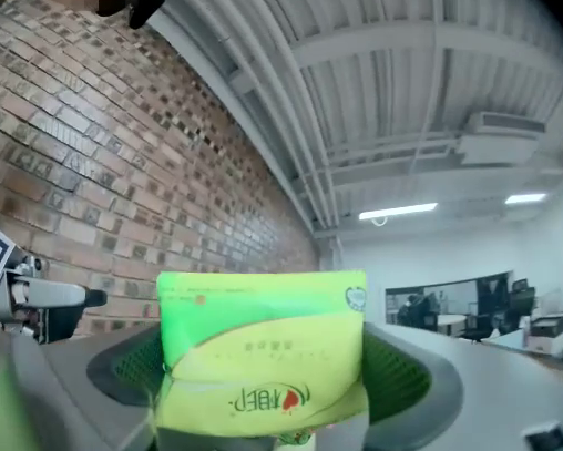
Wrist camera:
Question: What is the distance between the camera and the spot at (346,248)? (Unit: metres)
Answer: Roughly 3.683 m.

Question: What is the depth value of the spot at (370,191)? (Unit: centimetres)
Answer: Close to 269.6 cm.

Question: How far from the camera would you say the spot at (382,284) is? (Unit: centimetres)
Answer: Looks like 308.1 cm.

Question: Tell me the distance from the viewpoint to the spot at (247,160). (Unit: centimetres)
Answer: I'd say 122.9 cm.

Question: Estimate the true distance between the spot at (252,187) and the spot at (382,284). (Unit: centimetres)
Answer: Approximately 329.6 cm.

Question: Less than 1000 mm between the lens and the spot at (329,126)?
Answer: No.

